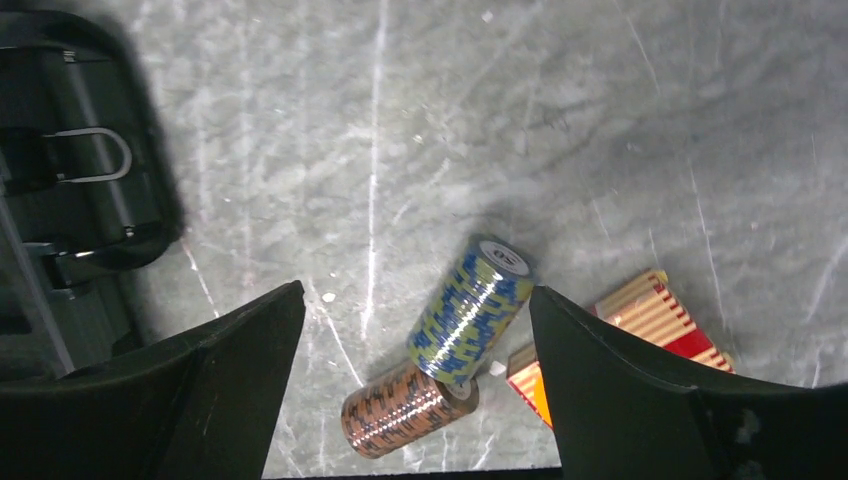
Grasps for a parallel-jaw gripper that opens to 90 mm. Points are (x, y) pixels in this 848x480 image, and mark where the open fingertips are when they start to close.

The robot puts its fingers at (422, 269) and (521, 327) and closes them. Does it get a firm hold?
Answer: Yes

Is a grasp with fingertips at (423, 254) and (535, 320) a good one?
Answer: Yes

